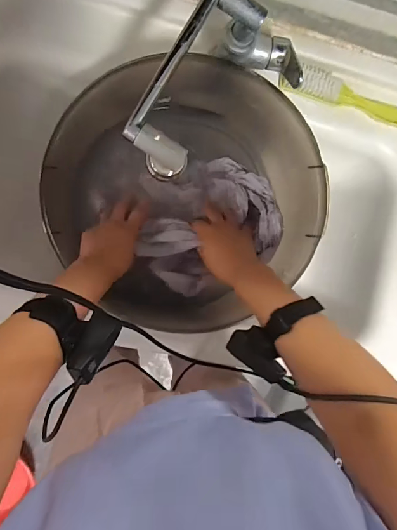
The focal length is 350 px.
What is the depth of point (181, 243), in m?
0.508
